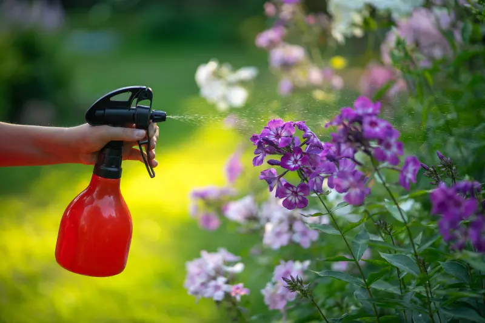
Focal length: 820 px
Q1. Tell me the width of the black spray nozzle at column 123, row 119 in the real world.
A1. The black spray nozzle at column 123, row 119: about 9.0 cm.

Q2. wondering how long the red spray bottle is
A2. Roughly 22.7 cm.

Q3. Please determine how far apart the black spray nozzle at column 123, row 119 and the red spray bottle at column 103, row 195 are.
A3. I get 9.9 cm.

